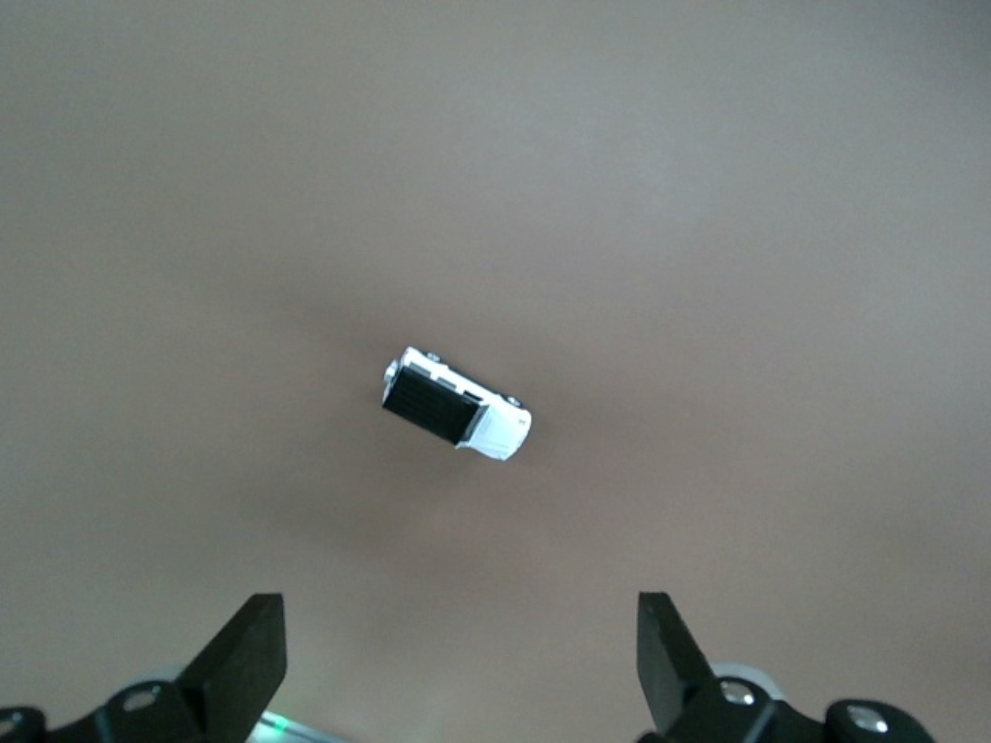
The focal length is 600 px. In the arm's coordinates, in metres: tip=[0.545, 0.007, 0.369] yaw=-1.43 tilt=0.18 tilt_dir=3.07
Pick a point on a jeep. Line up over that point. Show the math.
Jeep: pixel (457, 406)
Spot straight below the gripper: (504, 335)
Error right in the picture ~ -0.038 m
Error up in the picture ~ -0.047 m
Picture right, in the arm's axes = (cos(yaw), sin(yaw)) = (cos(-1.43), sin(-1.43)) = (0.140, -0.990)
Picture up, in the arm's axes = (-sin(yaw), cos(yaw)) = (0.990, 0.140)
Move = error right * picture right + error up * picture up = -0.038 * (0.140, -0.990) + (-0.047) * (0.990, 0.140) = (-0.052, 0.031) m
Target = tip + move = (0.545, 0.007) + (-0.052, 0.031) = (0.493, 0.038) m
Length of the move = sqrt((-0.052)**2 + 0.031**2) = 0.061 m
Lined up before moving (within 0.02 m)? 0.061 >= 0.02, so no
